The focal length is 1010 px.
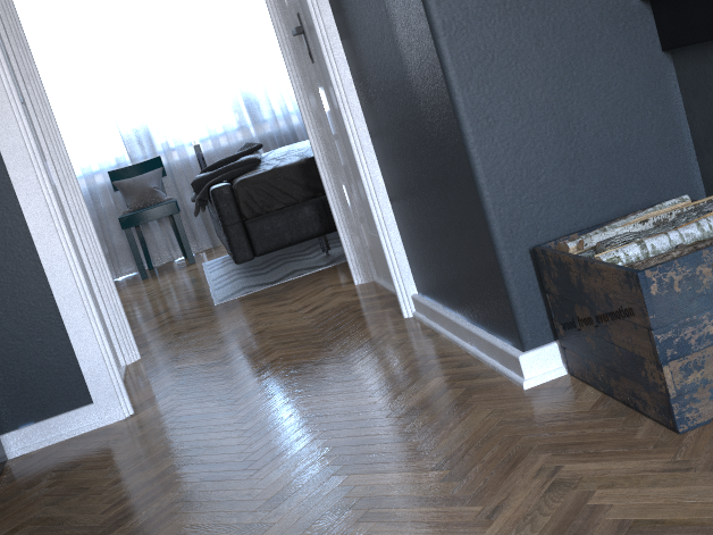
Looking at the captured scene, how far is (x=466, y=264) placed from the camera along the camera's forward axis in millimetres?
2701

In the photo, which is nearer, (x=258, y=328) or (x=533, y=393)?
(x=533, y=393)

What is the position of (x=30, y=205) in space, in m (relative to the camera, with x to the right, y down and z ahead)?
(-1.03, -0.20, 3.24)

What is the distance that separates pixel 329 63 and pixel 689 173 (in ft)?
4.54

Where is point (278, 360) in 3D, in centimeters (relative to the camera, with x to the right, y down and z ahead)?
(-27, 32, 349)

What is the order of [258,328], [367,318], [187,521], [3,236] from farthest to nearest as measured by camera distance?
[258,328] → [367,318] → [3,236] → [187,521]

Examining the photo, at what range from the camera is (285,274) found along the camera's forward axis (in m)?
5.38

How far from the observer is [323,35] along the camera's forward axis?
11.0 ft

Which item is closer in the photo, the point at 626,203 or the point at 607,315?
the point at 607,315

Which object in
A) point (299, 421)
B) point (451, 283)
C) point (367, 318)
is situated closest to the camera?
point (299, 421)

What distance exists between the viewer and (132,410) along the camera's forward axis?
339cm

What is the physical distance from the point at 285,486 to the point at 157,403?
1.27 m

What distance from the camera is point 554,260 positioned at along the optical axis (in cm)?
223

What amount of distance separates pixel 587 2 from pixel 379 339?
1394 millimetres

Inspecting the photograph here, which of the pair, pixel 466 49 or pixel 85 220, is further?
pixel 85 220

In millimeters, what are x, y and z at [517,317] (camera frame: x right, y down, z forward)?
(387, 120, 2405)

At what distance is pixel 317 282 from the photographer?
484 centimetres

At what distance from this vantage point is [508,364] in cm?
251

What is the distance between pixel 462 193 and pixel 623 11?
58 centimetres

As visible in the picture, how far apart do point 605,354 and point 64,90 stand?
6.27 m

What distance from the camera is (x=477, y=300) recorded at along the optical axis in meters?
2.71

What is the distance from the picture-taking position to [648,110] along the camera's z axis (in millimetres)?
2408

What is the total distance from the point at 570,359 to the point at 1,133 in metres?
1.92
